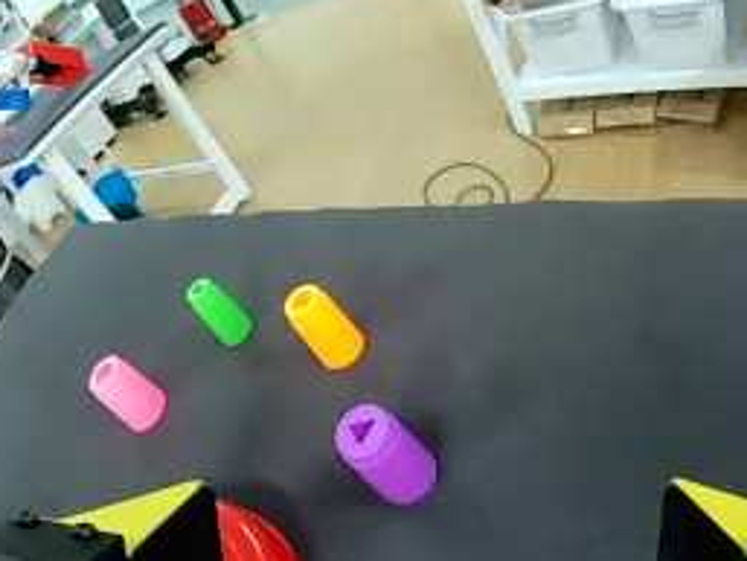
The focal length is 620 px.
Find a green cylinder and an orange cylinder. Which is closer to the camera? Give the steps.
Green cylinder: at (213, 303), depth ≈ 43.5 cm
Orange cylinder: at (315, 318), depth ≈ 38.2 cm
Depths: 38.2 < 43.5
Answer: orange cylinder
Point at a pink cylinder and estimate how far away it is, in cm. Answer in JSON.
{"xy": [129, 396], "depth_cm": 41.4}
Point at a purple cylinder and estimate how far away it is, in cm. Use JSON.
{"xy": [373, 443], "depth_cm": 29.2}
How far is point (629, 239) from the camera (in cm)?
38.2
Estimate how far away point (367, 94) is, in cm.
246.8
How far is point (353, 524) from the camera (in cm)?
31.8
